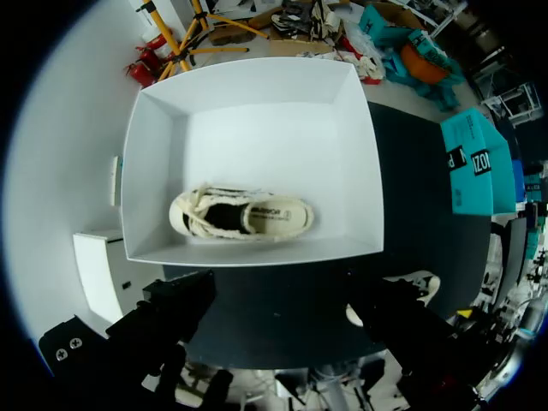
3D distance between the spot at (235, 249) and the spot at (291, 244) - 9.7 cm
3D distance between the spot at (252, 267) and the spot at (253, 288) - 4.8 cm
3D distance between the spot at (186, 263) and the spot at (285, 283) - 20.8 cm
